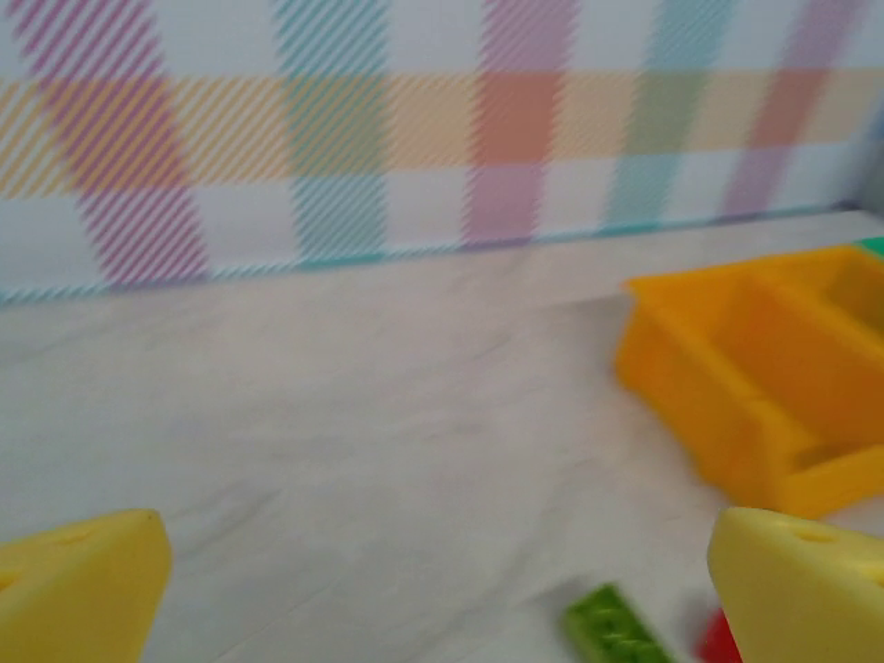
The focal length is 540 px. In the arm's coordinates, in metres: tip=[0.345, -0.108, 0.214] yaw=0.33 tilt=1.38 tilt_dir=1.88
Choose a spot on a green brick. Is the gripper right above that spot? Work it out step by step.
Green brick: at (613, 629)
Spot straight below the gripper: below the image
Offset right in the image ≈ 0.100 m
Offset up in the image ≈ 0.068 m
Image right, in the arm's axes = (cos(yaw), sin(yaw)) = (cos(0.33), sin(0.33)) = (0.946, 0.324)
Image up, in the arm's axes = (-sin(yaw), cos(yaw)) = (-0.324, 0.946)
Move = offset right × image right + offset up × image up = 0.100 × (0.946, 0.324) + 0.068 × (-0.324, 0.946) = (0.073, 0.097) m
New position = tip + move = (0.345, -0.108) + (0.073, 0.097) = (0.418, -0.011) m
Distance to move = √(0.073² + 0.097²) = 0.121 m
Lined up (within 0.02 m)? 0.121 ≥ 0.02, so no
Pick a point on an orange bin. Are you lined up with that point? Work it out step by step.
Orange bin: at (760, 372)
Spot straight below the gripper: below the image
Offset right in the image ≈ 0.267 m
Offset up in the image ≈ 0.262 m
Image right, in the arm's axes = (cos(yaw), sin(yaw)) = (cos(0.33), sin(0.33)) = (0.946, 0.324)
Image up, in the arm's axes = (-sin(yaw), cos(yaw)) = (-0.324, 0.946)
Move = offset right × image right + offset up × image up = 0.267 × (0.946, 0.324) + 0.262 × (-0.324, 0.946) = (0.168, 0.334) m
New position = tip + move = (0.345, -0.108) + (0.168, 0.334) = (0.513, 0.226) m
Distance to move = √(0.168² + 0.334²) = 0.374 m
Lined up (within 0.02 m)? 0.374 ≥ 0.02, so no
